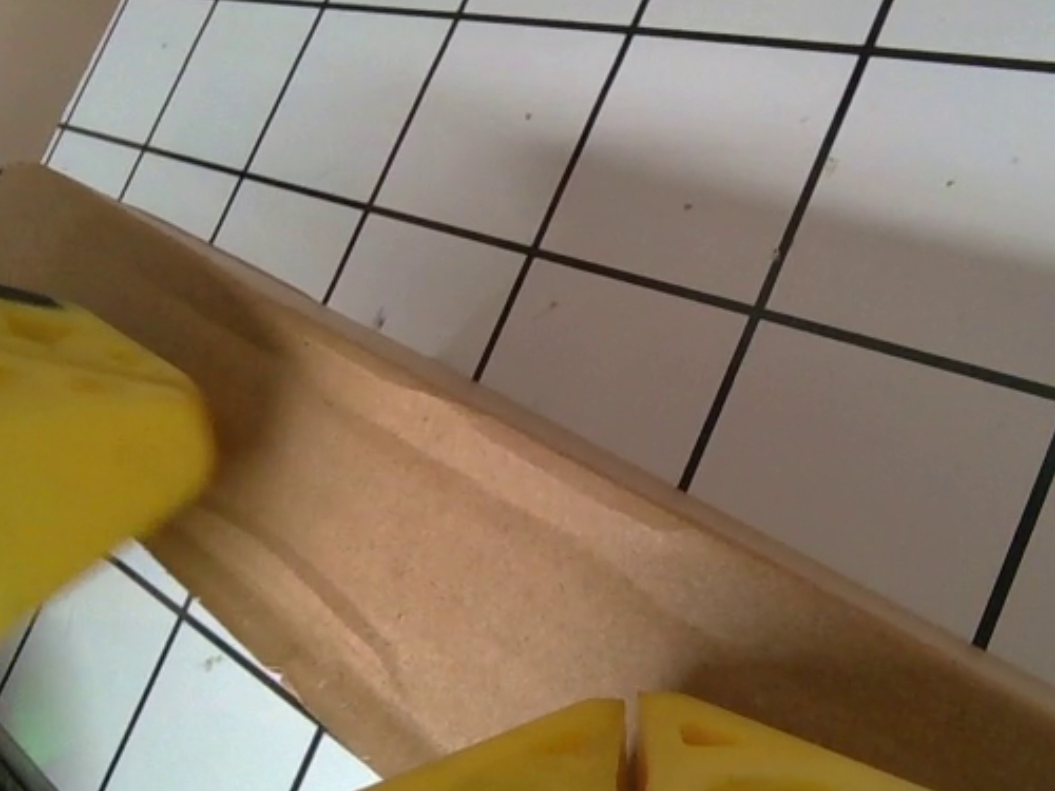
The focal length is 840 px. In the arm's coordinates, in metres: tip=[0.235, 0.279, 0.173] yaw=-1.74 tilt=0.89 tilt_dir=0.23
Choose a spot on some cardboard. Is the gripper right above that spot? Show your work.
Cardboard: at (450, 572)
Spot straight below the gripper: (889, 726)
Offset right in the picture ~ -0.029 m
Offset up in the picture ~ 0.021 m
Picture right, in the arm's axes = (cos(yaw), sin(yaw)) = (cos(-1.74), sin(-1.74)) = (-0.168, -0.986)
Picture up, in the arm's axes = (-sin(yaw), cos(yaw)) = (0.986, -0.168)
Move = offset right * picture right + offset up * picture up = -0.029 * (-0.168, -0.986) + 0.021 * (0.986, -0.168) = (0.026, 0.025) m
Target = tip + move = (0.235, 0.279) + (0.026, 0.025) = (0.261, 0.304) m
Length of the move = sqrt(0.026**2 + 0.025**2) = 0.036 m
Lined up (within 0.02 m)? 0.036 >= 0.02, so no
